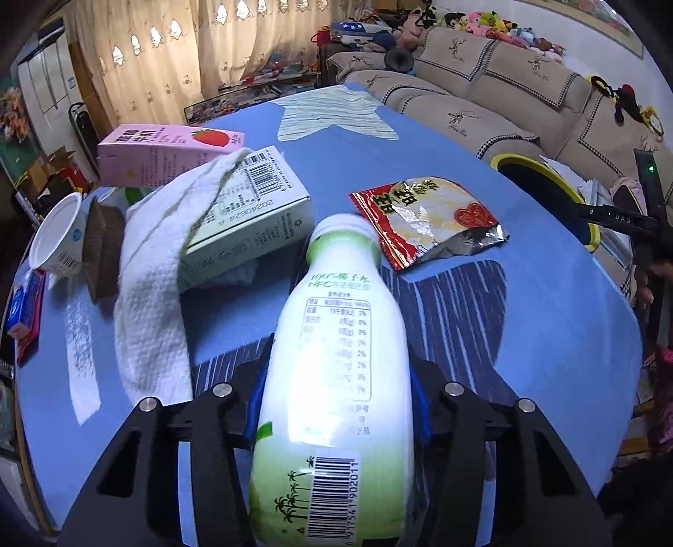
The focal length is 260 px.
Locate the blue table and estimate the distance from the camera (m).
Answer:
[526, 337], 0.131 m

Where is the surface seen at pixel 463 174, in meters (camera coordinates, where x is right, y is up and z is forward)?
(0.133, 0.106, 0.228)

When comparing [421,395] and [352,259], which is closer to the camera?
[421,395]

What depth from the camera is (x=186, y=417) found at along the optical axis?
0.211 ft

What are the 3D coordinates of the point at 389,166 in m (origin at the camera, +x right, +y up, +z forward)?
(0.053, 0.107, 0.229)

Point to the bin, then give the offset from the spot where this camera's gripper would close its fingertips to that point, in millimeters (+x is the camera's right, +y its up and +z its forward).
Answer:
[517, 162], offset (341, 249, 226)

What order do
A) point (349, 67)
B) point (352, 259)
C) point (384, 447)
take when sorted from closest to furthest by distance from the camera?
point (384, 447), point (352, 259), point (349, 67)

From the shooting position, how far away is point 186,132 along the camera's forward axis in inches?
6.03

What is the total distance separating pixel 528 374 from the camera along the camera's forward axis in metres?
0.117

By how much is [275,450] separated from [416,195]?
0.595 ft

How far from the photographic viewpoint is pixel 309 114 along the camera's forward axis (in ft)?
0.938

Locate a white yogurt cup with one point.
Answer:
(55, 236)

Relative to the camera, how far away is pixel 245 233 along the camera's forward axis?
12.5 centimetres

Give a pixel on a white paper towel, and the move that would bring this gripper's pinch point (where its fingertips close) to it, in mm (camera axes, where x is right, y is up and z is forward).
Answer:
[147, 295], offset (-94, 26, -24)

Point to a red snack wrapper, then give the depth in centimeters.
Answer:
(425, 219), 16.9 centimeters

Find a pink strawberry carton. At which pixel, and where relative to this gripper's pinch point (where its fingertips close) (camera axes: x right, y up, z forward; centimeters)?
[168, 154], offset (-11.5, 12.1, 0.7)

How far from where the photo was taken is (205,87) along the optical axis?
1794 millimetres

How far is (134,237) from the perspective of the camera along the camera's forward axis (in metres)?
0.116

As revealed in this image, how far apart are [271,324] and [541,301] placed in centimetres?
18.8

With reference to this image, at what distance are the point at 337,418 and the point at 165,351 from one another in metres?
0.105

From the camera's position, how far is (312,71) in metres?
1.891

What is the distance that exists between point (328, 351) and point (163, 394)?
10.1 centimetres
